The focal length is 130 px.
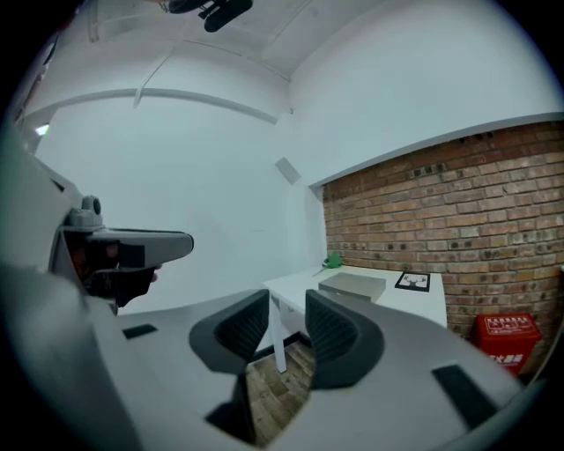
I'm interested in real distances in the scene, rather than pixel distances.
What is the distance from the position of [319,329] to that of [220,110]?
4.652 ft

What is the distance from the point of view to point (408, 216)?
60.7 centimetres

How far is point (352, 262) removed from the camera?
2.934 ft

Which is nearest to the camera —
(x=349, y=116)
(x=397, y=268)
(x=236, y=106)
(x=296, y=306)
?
(x=296, y=306)

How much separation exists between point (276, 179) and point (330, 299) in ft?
3.578

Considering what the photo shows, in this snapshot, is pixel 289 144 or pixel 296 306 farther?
pixel 289 144

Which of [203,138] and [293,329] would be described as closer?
[203,138]

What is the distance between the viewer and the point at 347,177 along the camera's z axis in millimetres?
936

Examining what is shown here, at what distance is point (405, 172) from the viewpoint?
60.1cm

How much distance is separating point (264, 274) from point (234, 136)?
109.9 cm

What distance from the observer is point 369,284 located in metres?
0.456

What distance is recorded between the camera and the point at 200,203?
738 millimetres

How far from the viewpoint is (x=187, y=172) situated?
702 mm

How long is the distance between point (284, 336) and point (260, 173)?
1378 millimetres

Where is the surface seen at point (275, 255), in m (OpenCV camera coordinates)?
(-0.092, 0.245, 0.986)

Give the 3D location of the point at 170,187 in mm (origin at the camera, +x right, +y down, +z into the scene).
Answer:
(-709, -221, 639)

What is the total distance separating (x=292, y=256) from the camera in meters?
1.069

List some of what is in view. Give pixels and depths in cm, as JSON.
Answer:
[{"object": "box", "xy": [352, 284], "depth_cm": 48.6}]
